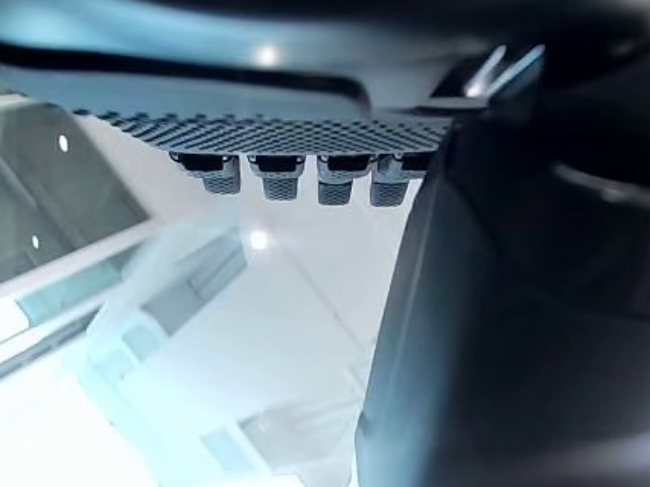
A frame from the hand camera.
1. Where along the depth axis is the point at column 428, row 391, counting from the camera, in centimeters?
6.0 centimeters
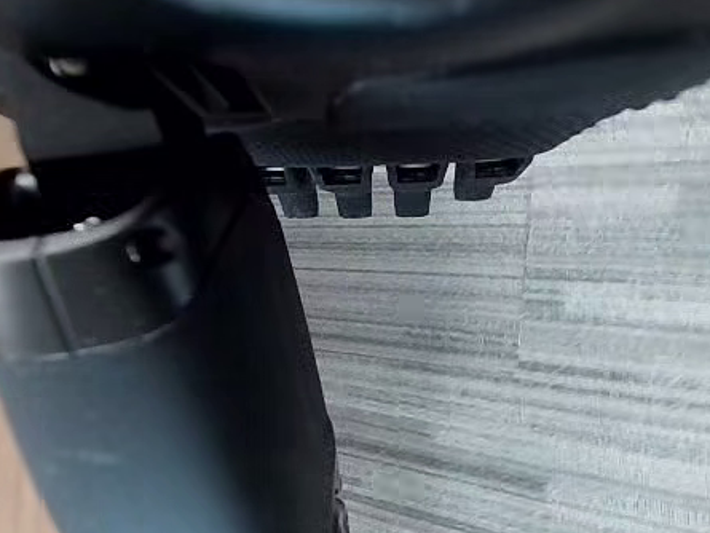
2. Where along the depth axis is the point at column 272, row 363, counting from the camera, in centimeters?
6.3 centimeters
